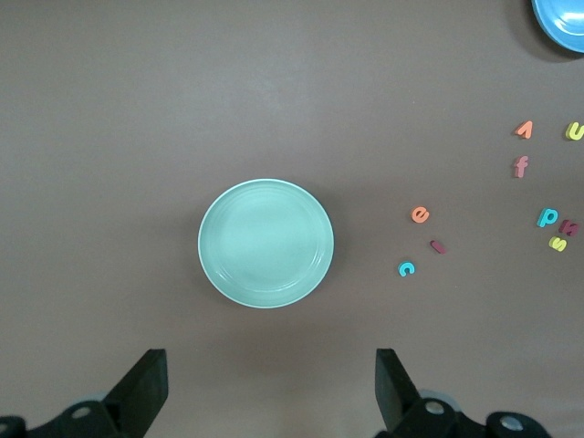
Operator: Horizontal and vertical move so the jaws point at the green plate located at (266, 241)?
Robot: 3.3 centimetres left, then 0.2 centimetres up
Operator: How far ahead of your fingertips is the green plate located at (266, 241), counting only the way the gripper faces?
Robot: 37.5 centimetres
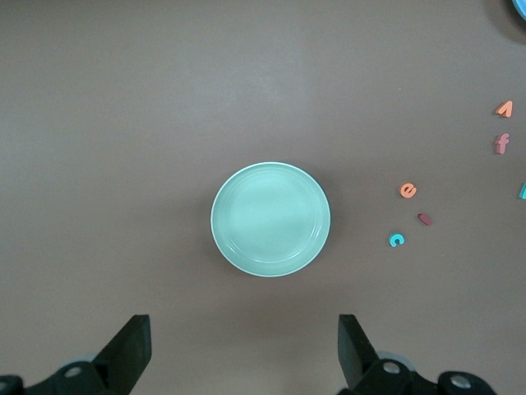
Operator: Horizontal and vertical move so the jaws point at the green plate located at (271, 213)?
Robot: 2.0 centimetres right, then 0.7 centimetres up
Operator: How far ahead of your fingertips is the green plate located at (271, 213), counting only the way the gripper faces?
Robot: 38.5 centimetres
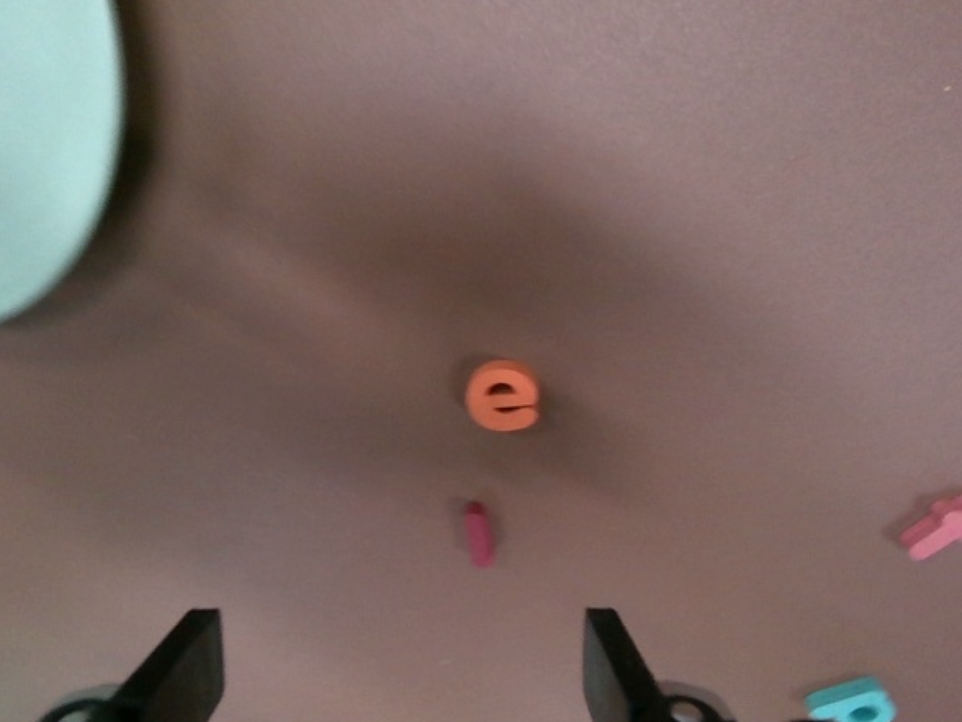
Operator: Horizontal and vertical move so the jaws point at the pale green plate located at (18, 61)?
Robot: 12.2 centimetres left, then 15.9 centimetres up
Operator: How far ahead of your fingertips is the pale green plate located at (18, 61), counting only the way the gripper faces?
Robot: 4.6 centimetres
